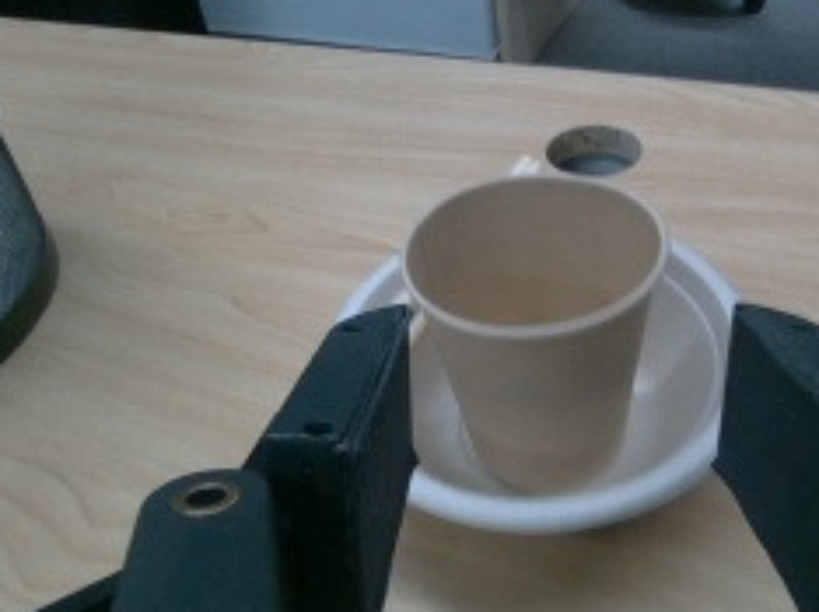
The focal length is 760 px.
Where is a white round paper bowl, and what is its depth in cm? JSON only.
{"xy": [649, 484], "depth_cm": 20.5}
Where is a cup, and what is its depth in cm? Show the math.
Pixel: (537, 253)
Endpoints: (483, 467), (555, 175)
Apparent size = √((555 − 483)² + (467 − 175)²) = 301 px
Actual size ≈ 9.5 cm
Depth = focal length × actual size ÷ apparent size = 760 × 9.5 ÷ 301 = 24.0 cm
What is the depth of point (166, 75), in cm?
50.8
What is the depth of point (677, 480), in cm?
20.5
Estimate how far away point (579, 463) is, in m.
0.233
